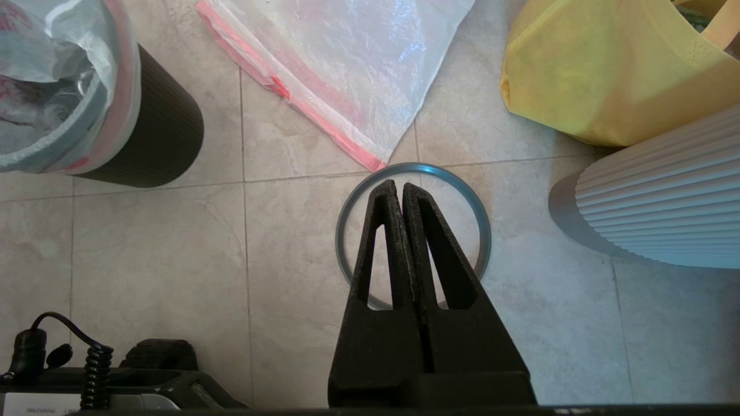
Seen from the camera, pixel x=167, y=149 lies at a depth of 55.1 cm.
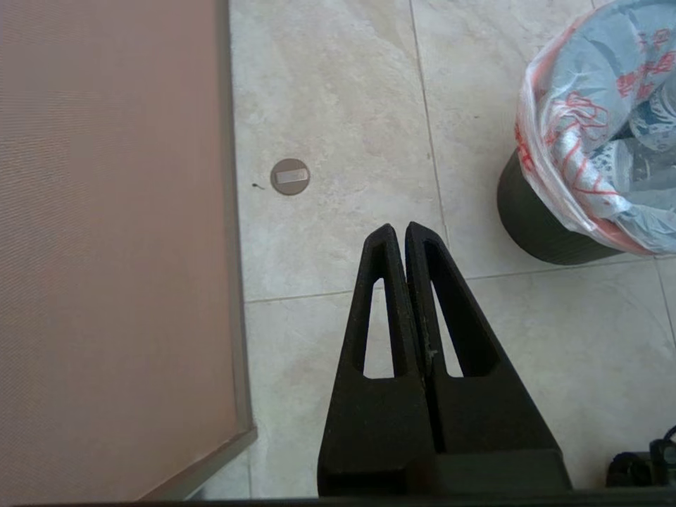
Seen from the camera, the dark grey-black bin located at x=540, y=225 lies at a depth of 54.9 cm.
